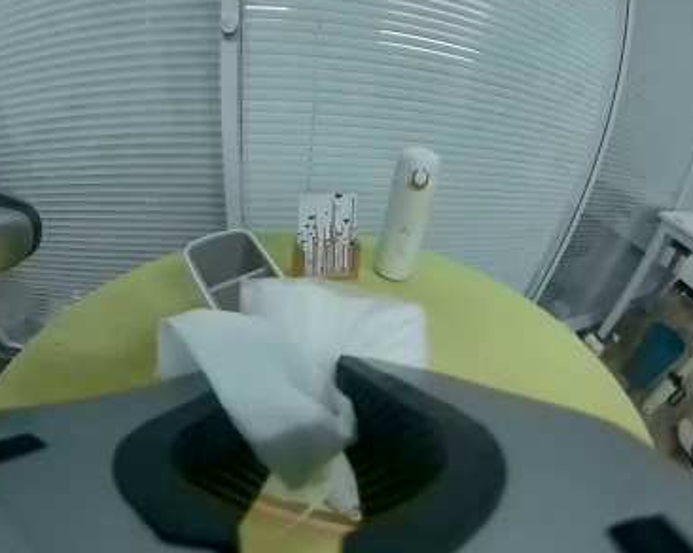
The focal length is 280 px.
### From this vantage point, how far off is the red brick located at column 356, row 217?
I don't see a red brick.

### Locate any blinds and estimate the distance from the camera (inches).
column 277, row 23, 14.5 inches

